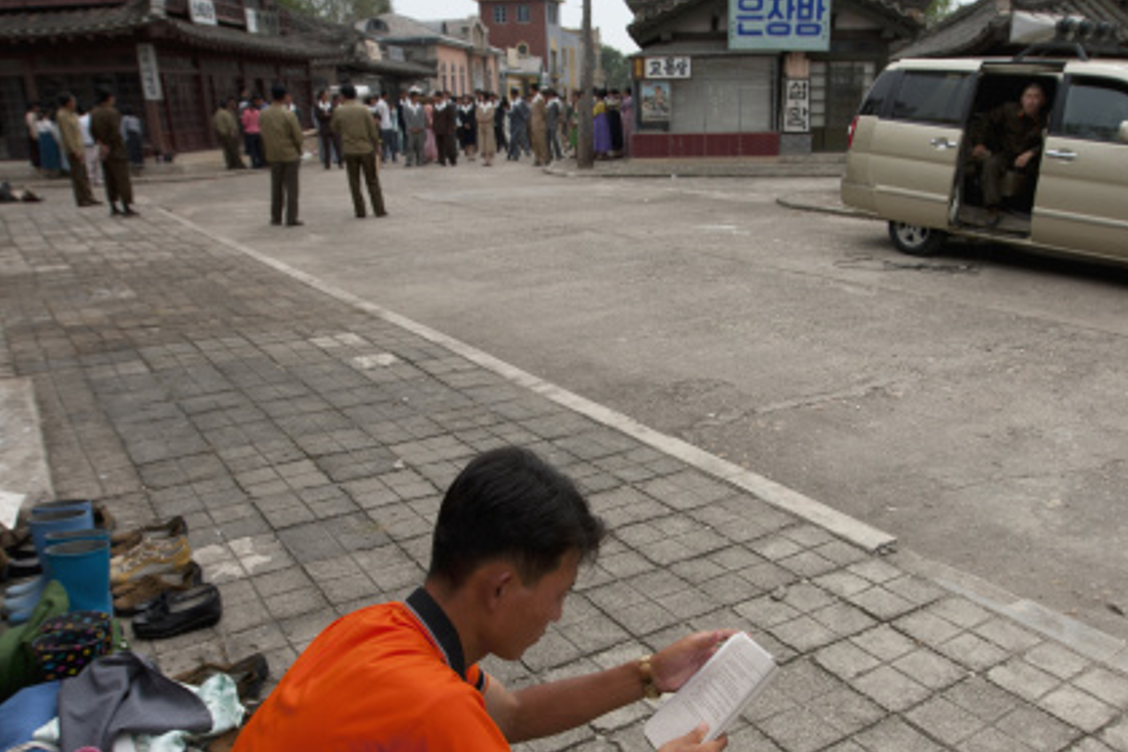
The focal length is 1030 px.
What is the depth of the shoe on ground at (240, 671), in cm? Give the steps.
Opposite edges: (180, 682), (269, 666)
Actual size ≈ 29.7 cm
Apparent size = √((269 − 180)² + (682 − 666)²) = 90 px
Depth = focal length × actual size / apparent size = 1030 × 29.7 / 90 = 339.9 cm
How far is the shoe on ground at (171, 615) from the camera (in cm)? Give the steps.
Opposite edges: (131, 623), (221, 601)
Actual size ≈ 33.9 cm
Apparent size = √((221 − 131)² + (623 − 601)²) = 93 px
Depth = focal length × actual size / apparent size = 1030 × 33.9 / 93 = 375.5 cm
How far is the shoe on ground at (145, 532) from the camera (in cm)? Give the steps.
Opposite edges: (111, 544), (187, 525)
Actual size ≈ 33.5 cm
Apparent size = √((187 − 111)² + (544 − 525)²) = 78 px
Depth = focal length × actual size / apparent size = 1030 × 33.5 / 78 = 442.4 cm
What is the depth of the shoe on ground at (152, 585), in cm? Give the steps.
Opposite edges: (111, 586), (202, 580)
Actual size ≈ 34.7 cm
Apparent size = √((202 − 111)² + (586 − 580)²) = 91 px
Depth = focal length × actual size / apparent size = 1030 × 34.7 / 91 = 392.8 cm
